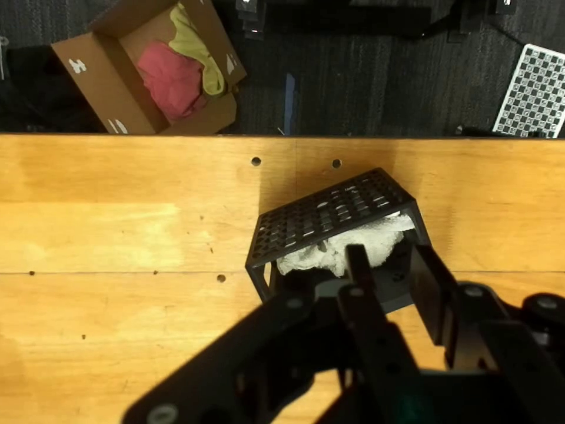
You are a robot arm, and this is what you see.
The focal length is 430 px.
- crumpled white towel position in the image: column 374, row 237
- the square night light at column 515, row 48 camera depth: not in frame
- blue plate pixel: blue plate not found
